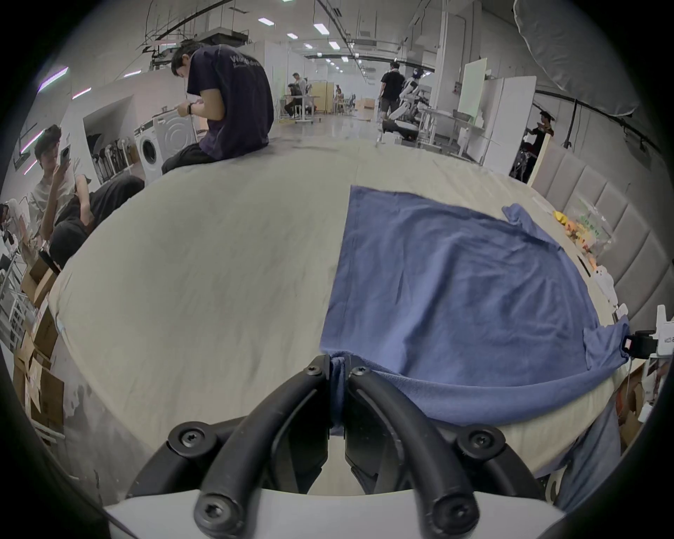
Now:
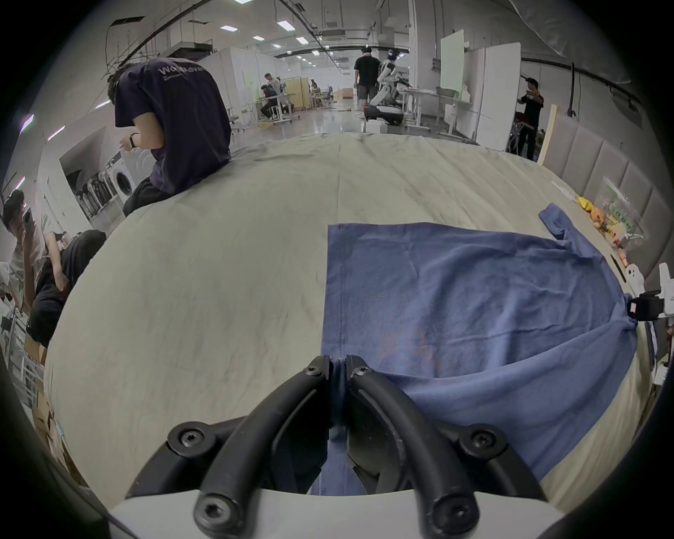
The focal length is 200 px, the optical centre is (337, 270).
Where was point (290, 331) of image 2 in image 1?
[326, 224]
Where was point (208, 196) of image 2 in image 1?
[258, 163]
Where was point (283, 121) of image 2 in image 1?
[305, 122]
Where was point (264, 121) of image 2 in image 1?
[286, 118]
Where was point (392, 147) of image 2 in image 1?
[398, 153]
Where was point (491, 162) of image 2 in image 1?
[477, 175]
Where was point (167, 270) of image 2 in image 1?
[232, 197]
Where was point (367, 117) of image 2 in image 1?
[384, 129]
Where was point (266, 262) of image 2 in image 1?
[311, 197]
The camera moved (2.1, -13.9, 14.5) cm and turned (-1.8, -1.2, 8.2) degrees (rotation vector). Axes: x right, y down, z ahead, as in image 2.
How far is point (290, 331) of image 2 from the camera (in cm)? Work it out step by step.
In image 1: (326, 224)
Lens distortion: small
Corrected for the turn = (326, 224) rotated by (1.8, 1.2, -8.2) degrees = (323, 219)
Parallax in y = 219 - 331 = -112 px
Pixels from centre = 219 - 270 = -51 px
Depth = (focal length * move down - pixels from centre * move ahead) / parallax = (200 * (-13.9) - (-51) * 14.5) / (-112) = (-2780 - (-739.5)) / (-112) = -2040.5 / (-112) = 18.2 cm
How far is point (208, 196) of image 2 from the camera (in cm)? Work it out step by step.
In image 1: (258, 163)
Lens distortion: too large to triangulate
Depth by eye: about 39.3 cm
